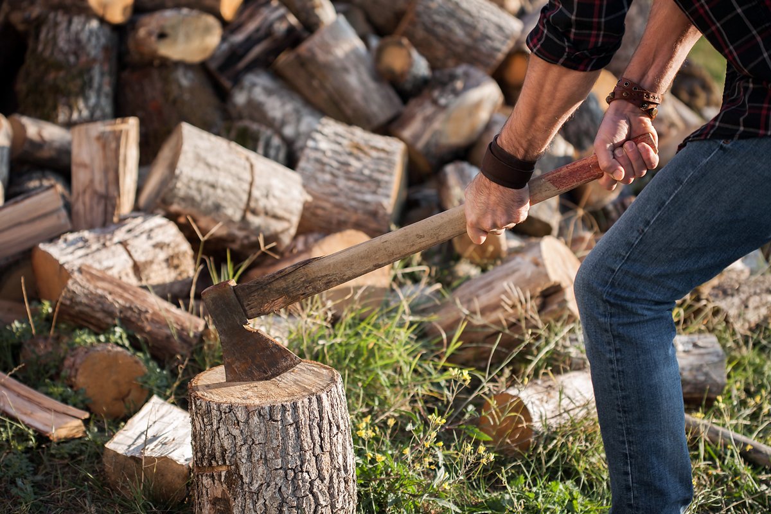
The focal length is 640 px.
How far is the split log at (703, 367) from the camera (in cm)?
290.0
